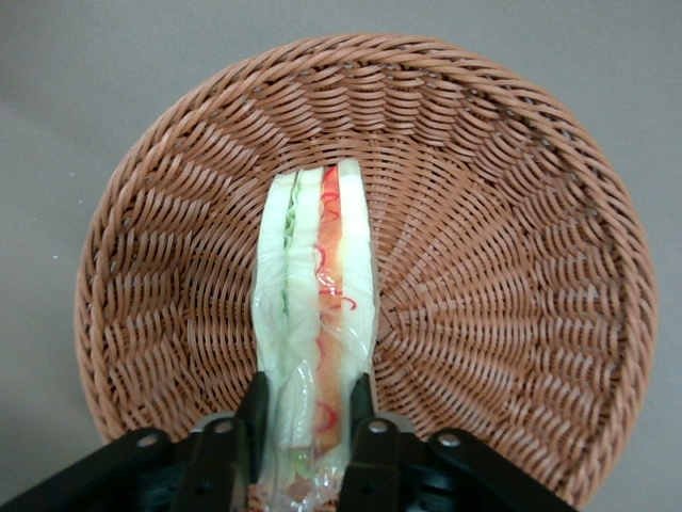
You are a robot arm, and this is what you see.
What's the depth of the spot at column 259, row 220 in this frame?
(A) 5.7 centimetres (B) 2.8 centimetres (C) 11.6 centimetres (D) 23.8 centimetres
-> (D)
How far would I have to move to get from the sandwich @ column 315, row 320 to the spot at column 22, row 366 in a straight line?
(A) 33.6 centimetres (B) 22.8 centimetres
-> (B)
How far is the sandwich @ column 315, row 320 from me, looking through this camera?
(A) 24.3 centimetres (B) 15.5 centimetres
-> (B)
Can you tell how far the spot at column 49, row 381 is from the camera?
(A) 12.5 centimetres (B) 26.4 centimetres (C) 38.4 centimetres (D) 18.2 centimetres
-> (B)
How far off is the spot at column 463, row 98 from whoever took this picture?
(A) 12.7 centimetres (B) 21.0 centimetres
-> (B)
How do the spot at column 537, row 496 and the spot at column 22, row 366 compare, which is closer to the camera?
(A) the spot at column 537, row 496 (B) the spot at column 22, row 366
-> (A)
